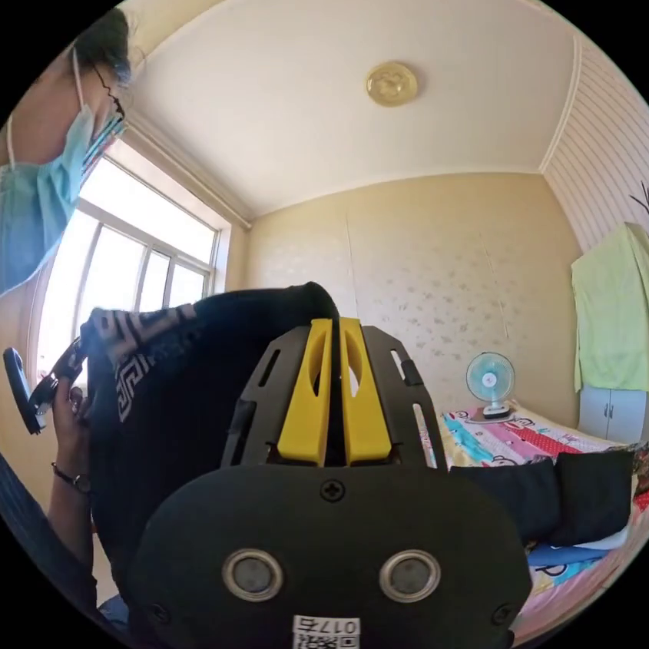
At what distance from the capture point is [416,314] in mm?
2349

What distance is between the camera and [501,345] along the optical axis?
1889 mm

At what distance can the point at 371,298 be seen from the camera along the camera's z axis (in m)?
2.587

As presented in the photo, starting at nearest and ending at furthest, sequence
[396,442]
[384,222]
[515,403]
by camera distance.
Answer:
1. [396,442]
2. [515,403]
3. [384,222]

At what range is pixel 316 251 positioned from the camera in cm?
294.2

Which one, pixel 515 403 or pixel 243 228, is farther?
pixel 243 228

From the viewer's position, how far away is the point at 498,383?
62.98 inches

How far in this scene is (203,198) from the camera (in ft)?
8.773

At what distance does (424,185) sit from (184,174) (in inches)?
130.61

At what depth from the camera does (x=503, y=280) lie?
1.926m

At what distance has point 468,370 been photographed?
1870mm

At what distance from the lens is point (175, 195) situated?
8.066 feet

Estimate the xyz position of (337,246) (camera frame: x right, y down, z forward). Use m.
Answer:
(0.171, -1.048, 2.822)

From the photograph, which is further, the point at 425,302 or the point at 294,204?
the point at 294,204

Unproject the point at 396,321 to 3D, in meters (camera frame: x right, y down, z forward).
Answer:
(0.842, -0.036, 2.442)

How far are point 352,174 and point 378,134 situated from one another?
0.731 meters

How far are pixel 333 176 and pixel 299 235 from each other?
3.314 feet

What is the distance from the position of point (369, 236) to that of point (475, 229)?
4.473ft

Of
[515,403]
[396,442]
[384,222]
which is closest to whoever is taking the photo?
[396,442]

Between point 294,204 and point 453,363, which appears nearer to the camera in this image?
point 453,363

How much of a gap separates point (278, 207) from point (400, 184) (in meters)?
1.997

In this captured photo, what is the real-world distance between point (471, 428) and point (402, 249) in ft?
6.904

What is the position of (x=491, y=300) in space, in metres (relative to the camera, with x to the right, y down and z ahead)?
(1.869, -0.270, 1.978)
